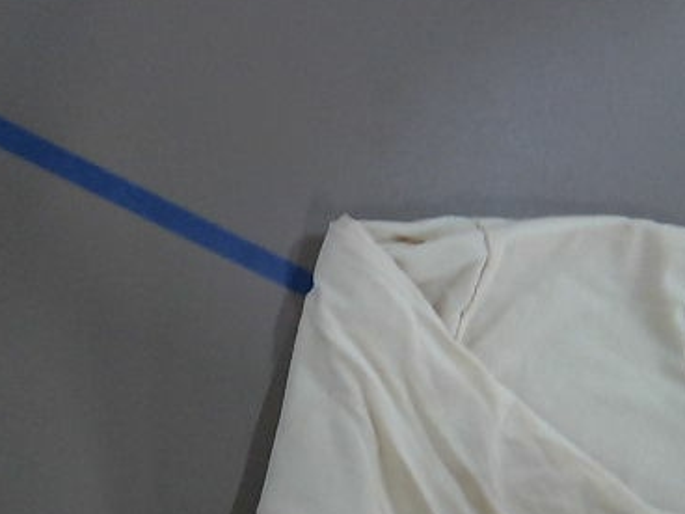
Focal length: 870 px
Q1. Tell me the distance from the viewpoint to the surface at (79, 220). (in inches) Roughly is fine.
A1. Around 12 inches

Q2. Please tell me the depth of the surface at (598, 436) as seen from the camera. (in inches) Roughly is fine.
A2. Around 14 inches

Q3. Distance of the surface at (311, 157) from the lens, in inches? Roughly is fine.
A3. Around 13 inches

